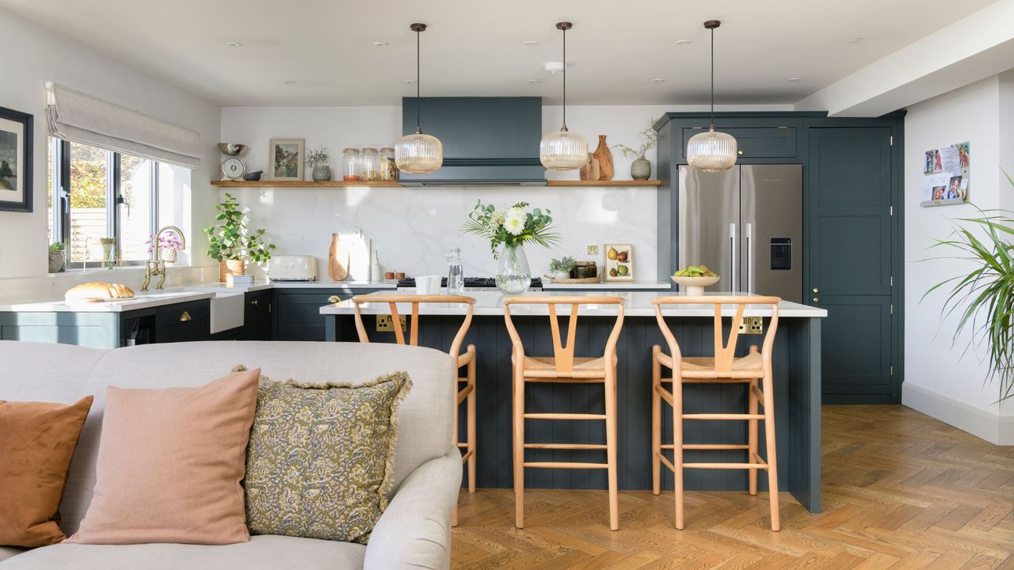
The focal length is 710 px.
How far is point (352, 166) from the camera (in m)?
5.906
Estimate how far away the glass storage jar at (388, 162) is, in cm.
584.0
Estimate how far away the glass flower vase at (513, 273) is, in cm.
367.4
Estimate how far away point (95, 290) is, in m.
3.568
